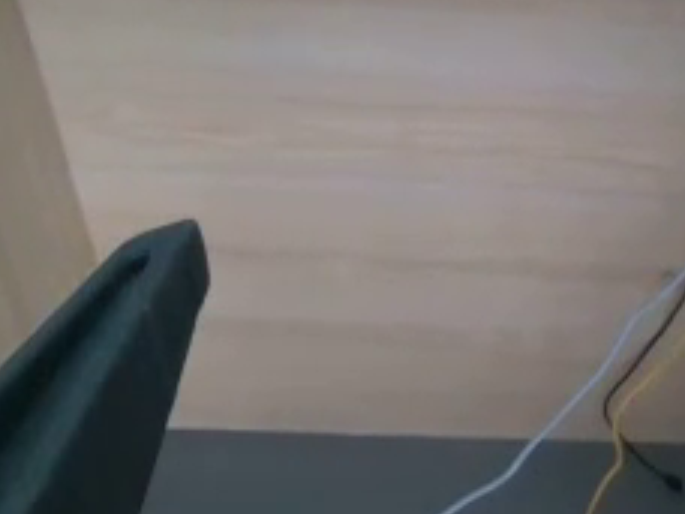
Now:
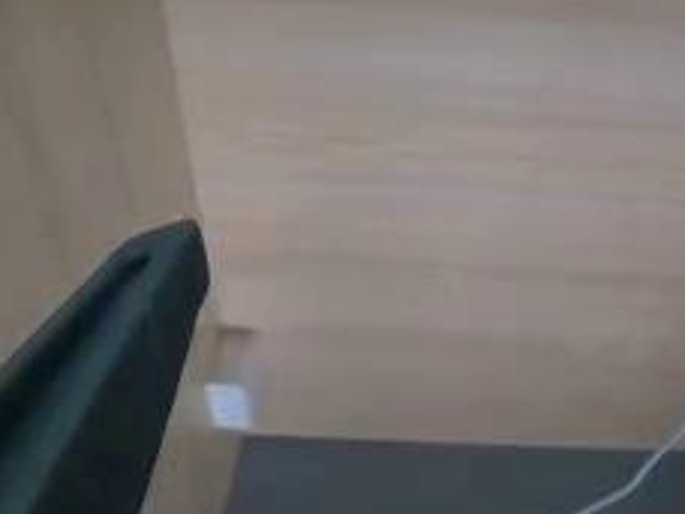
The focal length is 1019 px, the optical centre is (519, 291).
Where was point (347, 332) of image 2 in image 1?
[240, 322]
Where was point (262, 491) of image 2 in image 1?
[164, 482]
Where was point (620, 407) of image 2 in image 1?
[522, 396]
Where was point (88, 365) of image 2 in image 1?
on the gripper
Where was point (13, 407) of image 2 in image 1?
on the gripper
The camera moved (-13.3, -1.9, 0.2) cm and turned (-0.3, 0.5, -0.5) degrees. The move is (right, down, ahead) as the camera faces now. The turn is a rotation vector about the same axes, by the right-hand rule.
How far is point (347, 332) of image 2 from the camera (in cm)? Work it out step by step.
Match in image 1: (240, 322)
Lens distortion: small
Corrected for the turn = (240, 322) rotated by (0.3, -0.5, 0.5) degrees = (230, 314)
Parallax in x = 230 - 347 = -117 px
Pixels from centre = 230 - 519 = -289 px
Depth = (focal length · move right - pixels from centre · move ahead) / parallax = (1019 · (-13.3) - (-289) · 0.2) / (-117) = (-13552.7 - (-57.8)) / (-117) = -13494.9 / (-117) = 115.3 cm
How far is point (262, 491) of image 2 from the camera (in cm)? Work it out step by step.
Match in image 1: (164, 482)
Lens distortion: small
Corrected for the turn = (164, 482) rotated by (0.3, -0.5, 0.5) degrees = (153, 474)
Parallax in x = 153 - 262 = -109 px
Pixels from centre = 153 - 519 = -366 px
Depth = (focal length · move right - pixels from centre · move ahead) / parallax = (1019 · (-13.3) - (-366) · 0.2) / (-109) = (-13552.7 - (-73.2)) / (-109) = -13479.5 / (-109) = 123.7 cm
